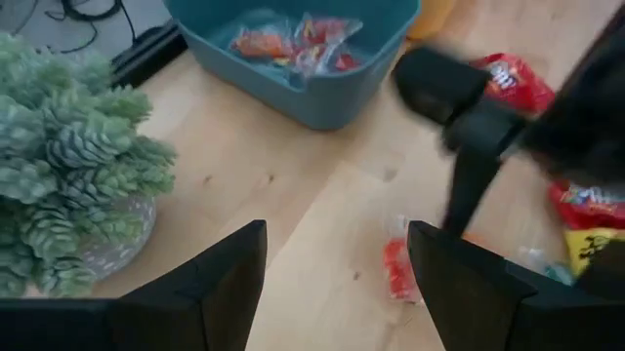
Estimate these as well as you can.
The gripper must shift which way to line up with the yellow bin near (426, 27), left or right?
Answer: right
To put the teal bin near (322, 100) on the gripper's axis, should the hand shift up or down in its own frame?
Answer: up
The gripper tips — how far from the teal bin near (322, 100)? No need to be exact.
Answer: around 0.15 m
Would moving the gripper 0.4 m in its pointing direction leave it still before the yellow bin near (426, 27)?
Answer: nope
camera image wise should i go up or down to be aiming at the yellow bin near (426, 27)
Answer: up
